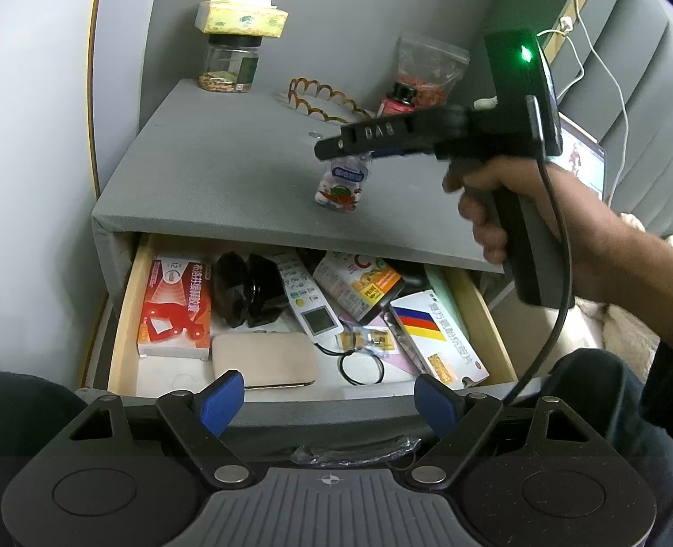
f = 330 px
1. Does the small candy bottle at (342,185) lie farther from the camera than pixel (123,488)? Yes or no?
yes
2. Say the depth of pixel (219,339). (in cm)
It's roughly 31.2cm from the lens.
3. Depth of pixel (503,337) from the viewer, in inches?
18.0in.
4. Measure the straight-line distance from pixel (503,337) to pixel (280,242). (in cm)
Roughly 37.8cm in a straight line.
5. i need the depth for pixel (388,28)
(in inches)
18.6in or so.
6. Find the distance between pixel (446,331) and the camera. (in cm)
Its depth is about 39.4cm.
